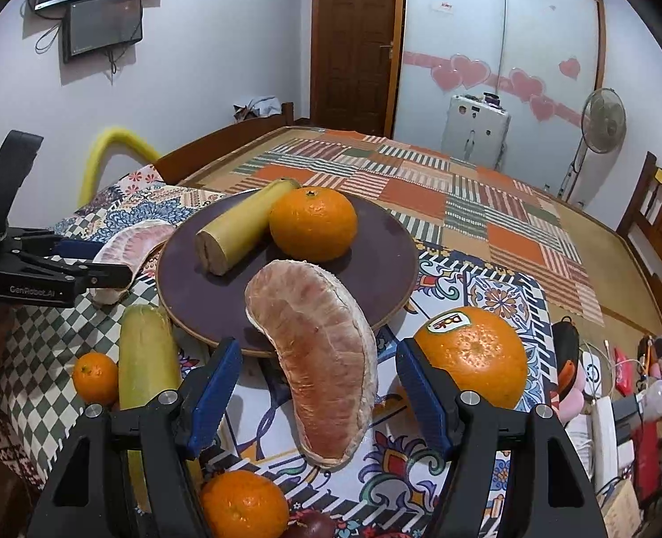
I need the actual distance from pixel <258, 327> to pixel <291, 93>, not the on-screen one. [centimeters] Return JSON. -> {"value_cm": 275.3}
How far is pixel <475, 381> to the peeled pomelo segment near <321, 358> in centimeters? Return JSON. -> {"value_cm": 6.7}
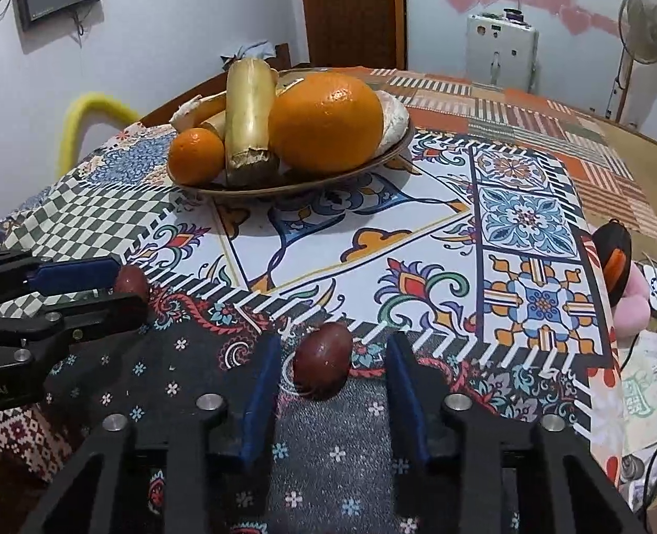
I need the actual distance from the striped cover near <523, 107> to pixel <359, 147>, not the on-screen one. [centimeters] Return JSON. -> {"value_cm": 101.4}
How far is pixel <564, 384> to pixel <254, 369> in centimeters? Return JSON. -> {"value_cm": 12.4}
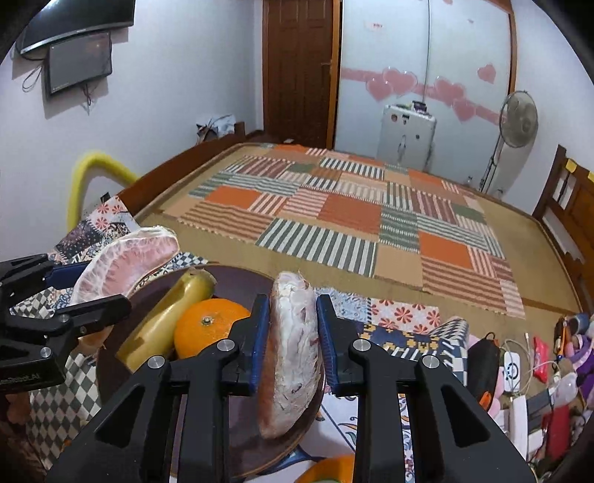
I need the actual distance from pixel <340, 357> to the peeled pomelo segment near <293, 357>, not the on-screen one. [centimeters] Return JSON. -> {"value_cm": 3.0}
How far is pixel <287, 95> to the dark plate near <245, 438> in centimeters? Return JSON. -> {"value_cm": 275.9}
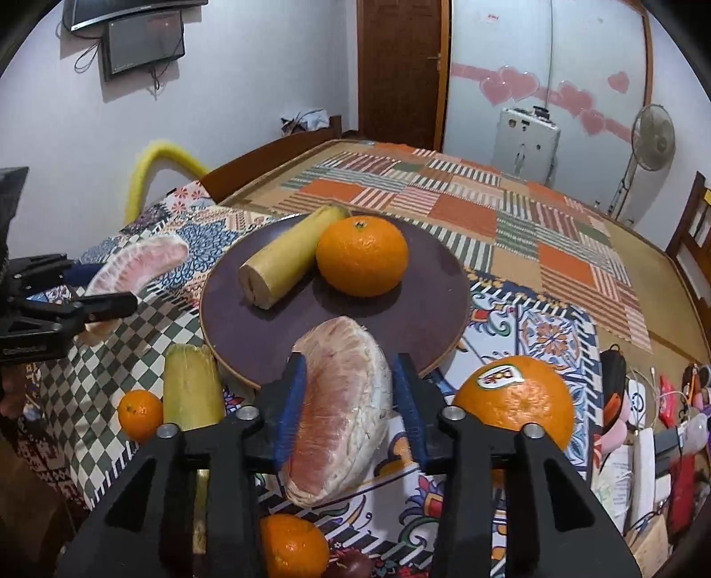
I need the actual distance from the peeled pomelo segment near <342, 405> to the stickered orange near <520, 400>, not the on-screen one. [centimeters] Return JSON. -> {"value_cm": 7.4}
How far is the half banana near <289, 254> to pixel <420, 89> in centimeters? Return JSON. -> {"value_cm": 260.9}
